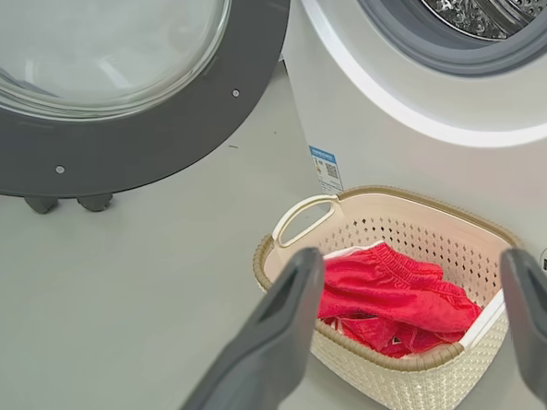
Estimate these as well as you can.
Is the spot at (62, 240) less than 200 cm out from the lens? Yes.
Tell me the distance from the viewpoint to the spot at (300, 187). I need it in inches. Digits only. 36.9
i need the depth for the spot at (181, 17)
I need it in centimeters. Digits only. 49.8
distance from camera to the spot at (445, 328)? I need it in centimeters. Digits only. 45.1
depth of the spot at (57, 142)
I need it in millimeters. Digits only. 492
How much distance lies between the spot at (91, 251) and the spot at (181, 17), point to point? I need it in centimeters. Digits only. 55.1
